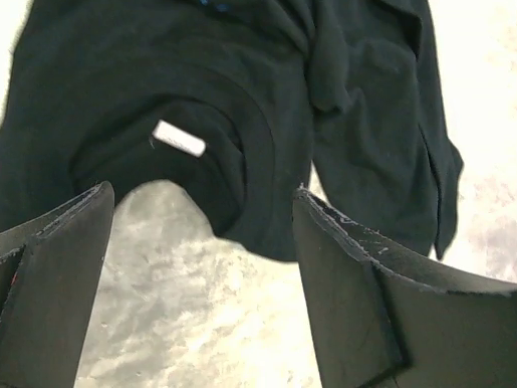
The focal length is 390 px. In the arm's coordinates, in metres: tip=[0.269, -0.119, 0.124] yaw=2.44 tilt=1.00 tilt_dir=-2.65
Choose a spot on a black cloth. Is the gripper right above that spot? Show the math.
Black cloth: at (266, 28)
Spot straight below the gripper: (128, 180)
Error right in the image ≈ 0.086 m
Error up in the image ≈ 0.099 m
Image right, in the arm's axes = (cos(yaw), sin(yaw)) = (cos(2.44), sin(2.44)) = (-0.764, 0.645)
Image up, in the arm's axes = (-sin(yaw), cos(yaw)) = (-0.645, -0.764)
Move = error right × image right + error up × image up = 0.086 × (-0.764, 0.645) + 0.099 × (-0.645, -0.764) = (-0.130, -0.020) m
New position = tip + move = (0.269, -0.119) + (-0.130, -0.020) = (0.139, -0.139) m
Length of the move = √((-0.130)² + (-0.020)²) = 0.132 m
Lined up (within 0.02 m)? 0.132 ≥ 0.02, so no
